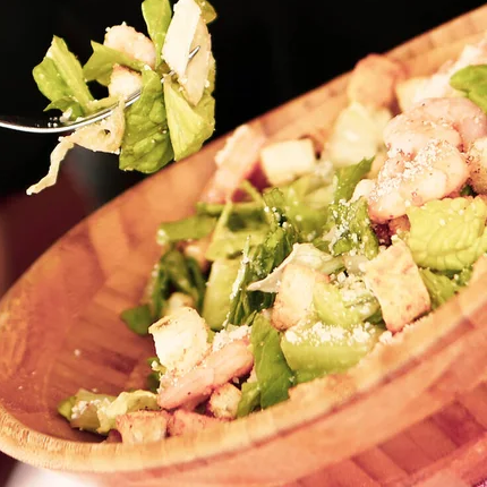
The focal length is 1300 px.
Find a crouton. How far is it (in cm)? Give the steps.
Position in the image: (398, 287)
Opposite edges: (387, 248), (407, 323)
Size in pixels = √((407 - 387)² + (323 - 248)²) = 78 px
Real size ≈ 2.8 cm
Depth = focal length × real size / size in pixels = 1300 × 2.8 / 78 = 46.7 cm
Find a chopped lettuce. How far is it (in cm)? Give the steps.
Position in the image: (146, 129)
Opposite edges: (143, 172), (153, 71)
Size in pixels = √((153 - 143)² + (172 - 71)²) = 101 px
Real size ≈ 4.2 cm
Depth = focal length × real size / size in pixels = 1300 × 4.2 / 101 = 54.1 cm
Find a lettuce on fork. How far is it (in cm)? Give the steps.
Position in the image: (134, 70)
Opposite edges: (27, 190), (215, 16)
Size in pixels = √((215 - 27)² + (190 - 16)²) = 256 px
Real size ≈ 10.7 cm
Depth = focal length × real size / size in pixels = 1300 × 10.7 / 256 = 54.3 cm
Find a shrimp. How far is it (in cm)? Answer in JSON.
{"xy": [437, 125], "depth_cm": 54.1}
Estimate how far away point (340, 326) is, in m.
0.483
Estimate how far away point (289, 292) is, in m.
0.504
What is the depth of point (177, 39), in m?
0.531
